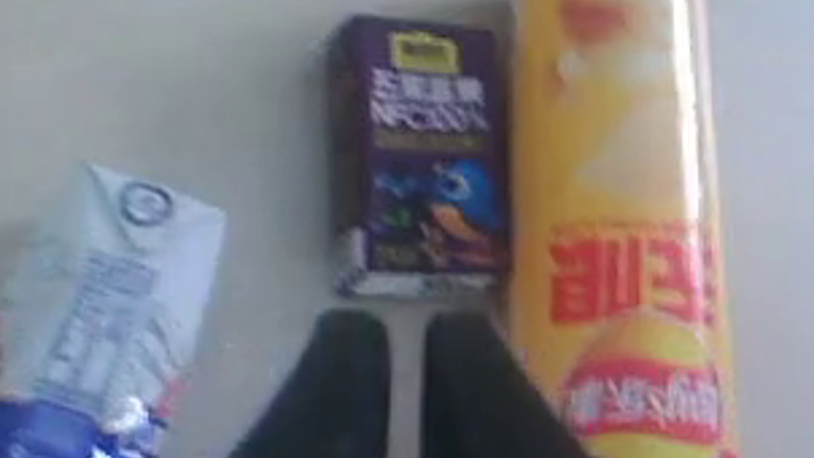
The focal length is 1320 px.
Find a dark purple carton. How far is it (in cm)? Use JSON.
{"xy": [416, 87], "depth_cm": 41.4}
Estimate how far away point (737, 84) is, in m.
0.502
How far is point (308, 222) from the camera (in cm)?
41.9
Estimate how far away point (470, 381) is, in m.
0.104
